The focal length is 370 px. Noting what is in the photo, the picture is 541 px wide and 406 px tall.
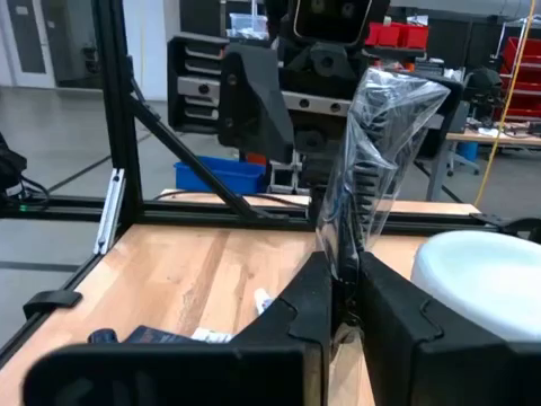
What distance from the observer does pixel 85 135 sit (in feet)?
14.24

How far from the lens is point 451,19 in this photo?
387.1 centimetres

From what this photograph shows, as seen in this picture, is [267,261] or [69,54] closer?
[267,261]

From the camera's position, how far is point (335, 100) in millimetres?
227

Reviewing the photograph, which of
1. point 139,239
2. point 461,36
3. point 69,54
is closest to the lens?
point 139,239

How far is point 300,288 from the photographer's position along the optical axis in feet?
0.26

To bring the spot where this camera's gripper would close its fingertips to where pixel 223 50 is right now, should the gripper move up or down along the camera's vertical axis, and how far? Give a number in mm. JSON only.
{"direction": "up", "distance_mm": 104}

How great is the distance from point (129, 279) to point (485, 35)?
4703mm

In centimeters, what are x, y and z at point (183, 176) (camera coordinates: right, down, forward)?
(-55.4, -17.0, 240.6)

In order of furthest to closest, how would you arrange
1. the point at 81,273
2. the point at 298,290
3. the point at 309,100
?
the point at 81,273
the point at 309,100
the point at 298,290

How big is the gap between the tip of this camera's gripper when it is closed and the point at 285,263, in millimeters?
493

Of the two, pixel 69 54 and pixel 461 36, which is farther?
pixel 69 54

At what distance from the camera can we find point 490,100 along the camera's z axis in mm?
2402

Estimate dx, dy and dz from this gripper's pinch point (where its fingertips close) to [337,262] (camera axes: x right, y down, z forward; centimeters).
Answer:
(-0.2, -0.3, -1.0)

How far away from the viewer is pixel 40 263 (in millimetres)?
2131

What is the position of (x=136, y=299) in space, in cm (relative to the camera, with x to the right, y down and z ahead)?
(-17.7, 12.9, 50.4)

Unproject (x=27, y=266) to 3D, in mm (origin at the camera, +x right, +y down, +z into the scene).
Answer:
(-1311, 346, 2093)

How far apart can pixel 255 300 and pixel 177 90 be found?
34.7 centimetres

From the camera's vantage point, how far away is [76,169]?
11.001ft

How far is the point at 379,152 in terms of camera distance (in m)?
0.10

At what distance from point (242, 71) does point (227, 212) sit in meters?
0.54

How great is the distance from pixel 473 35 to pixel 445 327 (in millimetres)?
4850

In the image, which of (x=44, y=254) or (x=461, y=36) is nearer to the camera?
(x=44, y=254)

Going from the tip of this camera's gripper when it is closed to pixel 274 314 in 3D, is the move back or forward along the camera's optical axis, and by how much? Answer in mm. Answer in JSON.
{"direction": "back", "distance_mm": 40}

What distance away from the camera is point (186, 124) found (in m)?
0.24

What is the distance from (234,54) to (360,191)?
5.18 inches

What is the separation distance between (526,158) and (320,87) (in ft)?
17.02
